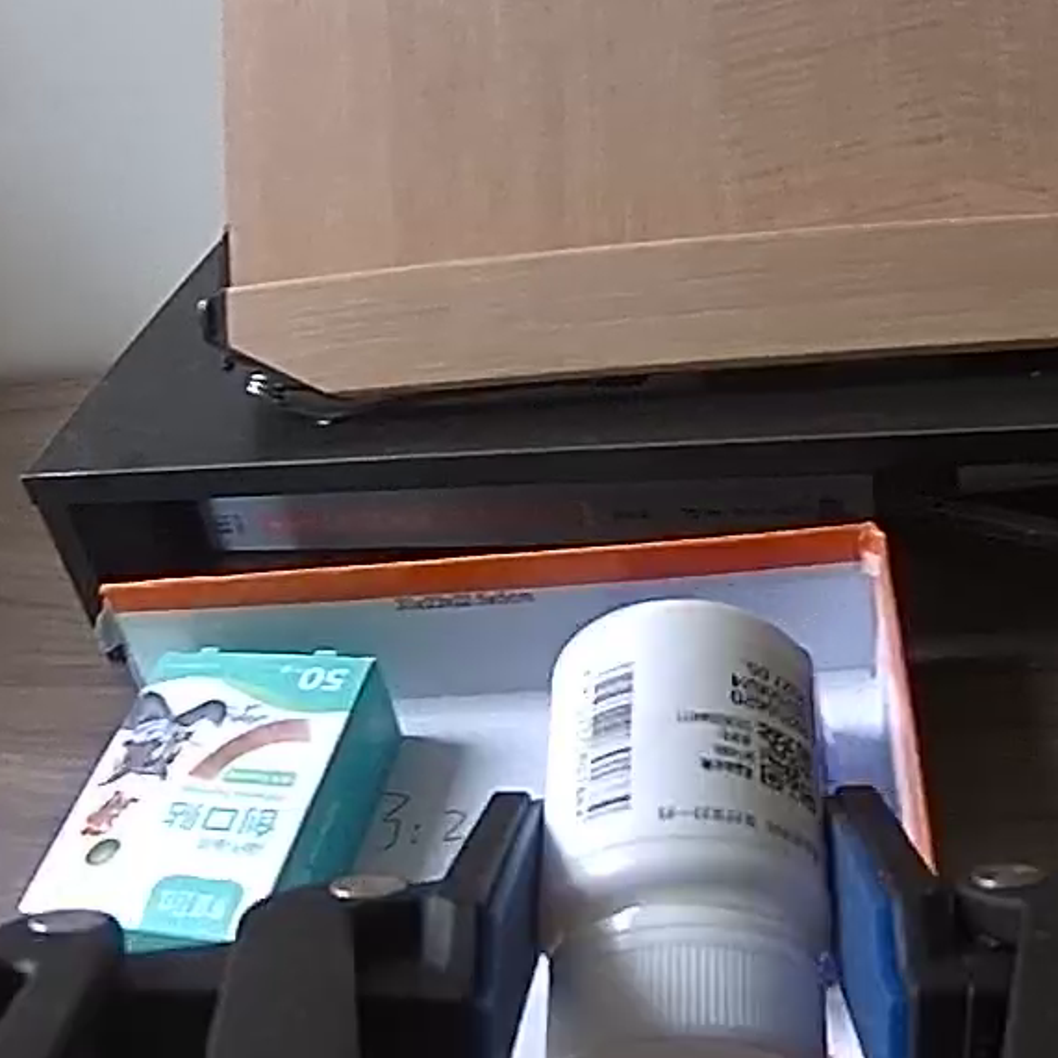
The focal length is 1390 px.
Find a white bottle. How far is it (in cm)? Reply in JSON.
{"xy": [680, 786], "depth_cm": 12.7}
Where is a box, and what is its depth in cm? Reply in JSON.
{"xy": [238, 779], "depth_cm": 33.8}
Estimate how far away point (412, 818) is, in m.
0.36
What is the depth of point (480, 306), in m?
0.38
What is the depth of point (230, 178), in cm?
40.5
